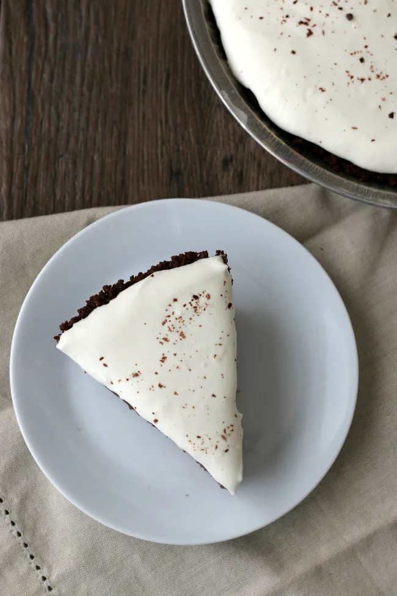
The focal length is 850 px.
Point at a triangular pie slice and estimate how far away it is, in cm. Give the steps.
Pixel: (170, 356)
Endpoints: (130, 279), (236, 488)
Span in the image = √((236 - 130)² + (488 - 279)²) = 234 px
Physical span ≈ 11.9 cm
Distance from the camera = focal length · physical span / span in the image = 850 · 11.9 / 234 = 43.2 cm
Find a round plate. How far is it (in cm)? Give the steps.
Pixel: (267, 373)
Endpoints: (27, 441), (347, 316)
Span in the image = √((347 - 27)² + (441 - 316)²) = 344 px
Physical span ≈ 18.7 cm
Distance from the camera = focal length · physical span / span in the image = 850 · 18.7 / 344 = 46.2 cm
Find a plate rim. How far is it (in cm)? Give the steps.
Pixel: (19, 332)
Endpoints: (12, 395), (354, 342)
Span in the image = √((354 - 12)² + (395 - 342)²) = 346 px
Physical span ≈ 18.5 cm
Distance from the camera = focal length · physical span / span in the image = 850 · 18.5 / 346 = 45.4 cm
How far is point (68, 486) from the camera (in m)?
0.448
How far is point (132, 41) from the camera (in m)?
0.485
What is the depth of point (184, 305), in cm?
43.5
